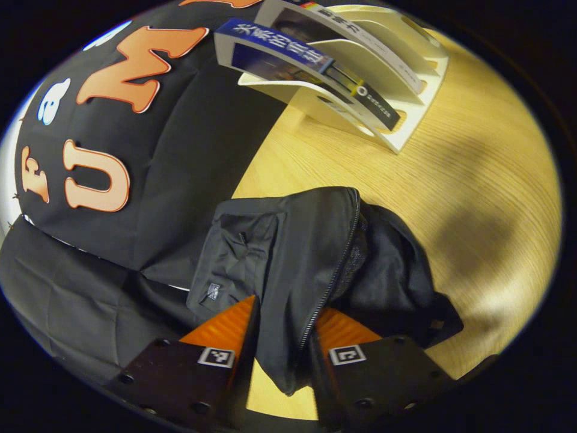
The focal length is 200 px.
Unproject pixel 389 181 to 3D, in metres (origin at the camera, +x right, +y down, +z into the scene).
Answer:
(0.118, -0.047, 0.200)

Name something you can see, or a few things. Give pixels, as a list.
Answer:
- wooden table (466, 180)
- white book (386, 52)
- bookshelf (418, 114)
- blue book (273, 51)
- schoolbag (303, 252)

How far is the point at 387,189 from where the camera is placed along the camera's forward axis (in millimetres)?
200

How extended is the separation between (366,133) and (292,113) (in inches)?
14.85

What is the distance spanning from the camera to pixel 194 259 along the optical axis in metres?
0.845

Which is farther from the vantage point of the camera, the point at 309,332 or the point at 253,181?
the point at 253,181

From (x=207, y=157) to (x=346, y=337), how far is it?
637 mm

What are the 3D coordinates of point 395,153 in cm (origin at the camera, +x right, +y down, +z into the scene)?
(12.9, -8.4, 19.2)

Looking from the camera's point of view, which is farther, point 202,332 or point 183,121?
point 183,121

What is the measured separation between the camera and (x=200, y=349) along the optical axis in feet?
0.184

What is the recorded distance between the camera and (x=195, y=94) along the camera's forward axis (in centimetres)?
39.8

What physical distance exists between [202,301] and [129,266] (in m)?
0.748

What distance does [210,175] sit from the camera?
0.615 m

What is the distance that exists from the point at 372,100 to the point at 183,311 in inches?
40.01

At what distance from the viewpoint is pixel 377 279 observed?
0.448 ft

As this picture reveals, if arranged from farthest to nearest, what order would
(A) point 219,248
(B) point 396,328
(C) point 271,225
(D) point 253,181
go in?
(D) point 253,181, (A) point 219,248, (C) point 271,225, (B) point 396,328

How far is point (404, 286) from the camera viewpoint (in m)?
0.122

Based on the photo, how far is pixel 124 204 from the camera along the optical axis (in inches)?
20.93
